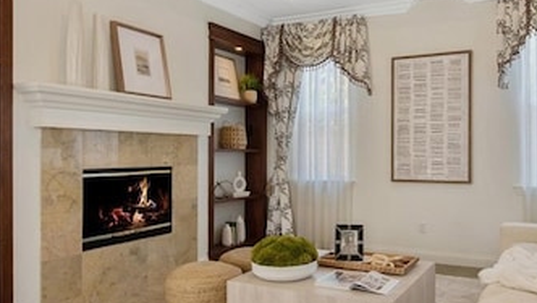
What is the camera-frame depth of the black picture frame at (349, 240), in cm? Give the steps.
Opposite edges: (350, 223), (350, 261)
True size parallel to the image plane ~ 24.9 cm
Size in pixels = 261 - 223 = 38 px
Focal length ~ 480 px
Depth = focal length * true size / size in pixels = 480 * 24.9 / 38 = 314.5 cm
